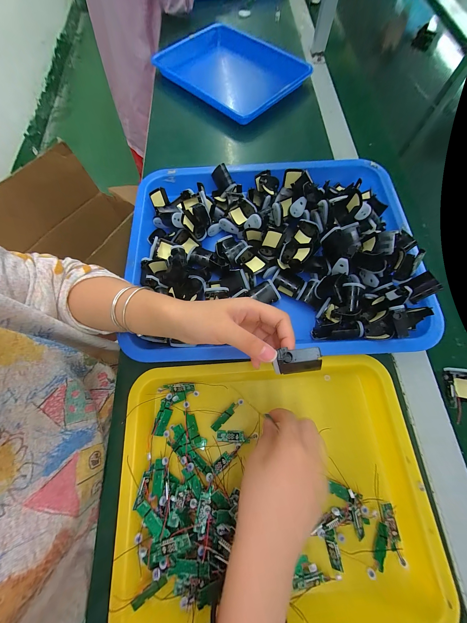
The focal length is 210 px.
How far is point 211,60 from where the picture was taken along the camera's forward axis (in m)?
0.580

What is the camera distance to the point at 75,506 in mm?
199

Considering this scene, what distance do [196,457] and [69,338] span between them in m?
0.217

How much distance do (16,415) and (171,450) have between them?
16.3 cm

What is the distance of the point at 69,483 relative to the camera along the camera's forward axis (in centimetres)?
20.3

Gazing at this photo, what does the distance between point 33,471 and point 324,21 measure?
95.8 cm

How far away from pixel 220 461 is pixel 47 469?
17.4 centimetres

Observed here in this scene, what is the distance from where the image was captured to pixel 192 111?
0.519 metres

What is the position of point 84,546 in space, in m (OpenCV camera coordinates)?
(-0.187, 0.295, 0.262)

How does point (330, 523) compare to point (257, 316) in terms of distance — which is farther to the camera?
point (330, 523)

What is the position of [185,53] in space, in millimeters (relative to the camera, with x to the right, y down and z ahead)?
(-127, -688, 555)

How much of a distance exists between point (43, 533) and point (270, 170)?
52.4cm

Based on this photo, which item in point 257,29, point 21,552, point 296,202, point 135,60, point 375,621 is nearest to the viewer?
point 21,552

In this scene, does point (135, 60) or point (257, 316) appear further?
point (135, 60)

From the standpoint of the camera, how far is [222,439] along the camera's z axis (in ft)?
0.876

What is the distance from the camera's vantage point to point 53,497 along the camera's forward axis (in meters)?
0.187

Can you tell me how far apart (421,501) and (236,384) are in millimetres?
231

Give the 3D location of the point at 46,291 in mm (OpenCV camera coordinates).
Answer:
(-205, -22, 229)

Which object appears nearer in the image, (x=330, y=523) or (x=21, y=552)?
(x=21, y=552)

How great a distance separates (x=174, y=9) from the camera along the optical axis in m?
0.613

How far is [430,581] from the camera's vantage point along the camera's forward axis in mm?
208

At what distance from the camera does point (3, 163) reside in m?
1.340

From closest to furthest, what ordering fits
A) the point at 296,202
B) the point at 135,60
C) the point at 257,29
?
the point at 296,202 → the point at 257,29 → the point at 135,60
